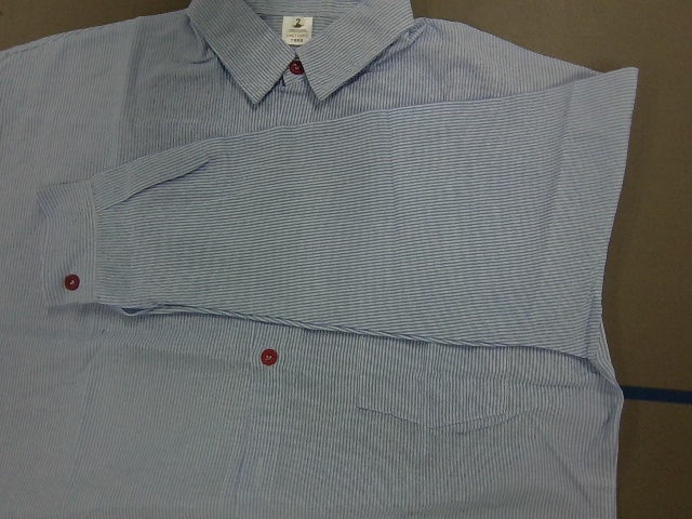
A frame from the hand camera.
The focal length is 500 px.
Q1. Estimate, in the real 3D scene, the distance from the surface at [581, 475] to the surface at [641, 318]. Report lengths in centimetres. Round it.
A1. From the surface at [581, 475] to the surface at [641, 318] it is 13 cm.

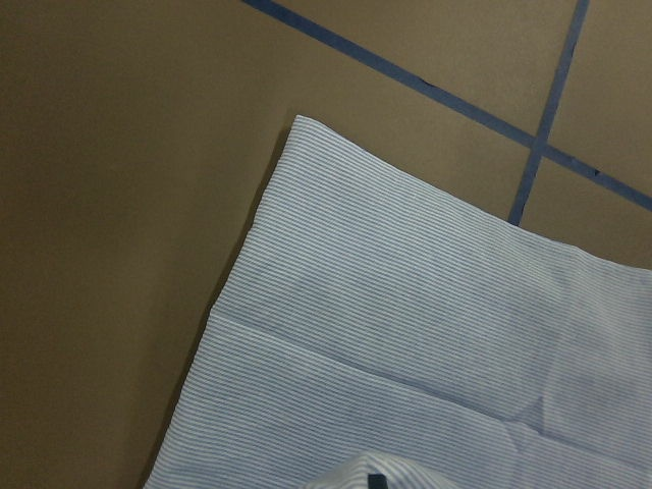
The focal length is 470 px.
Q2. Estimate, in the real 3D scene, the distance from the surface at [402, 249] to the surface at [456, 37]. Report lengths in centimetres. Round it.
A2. From the surface at [402, 249] to the surface at [456, 37] it is 16 cm.

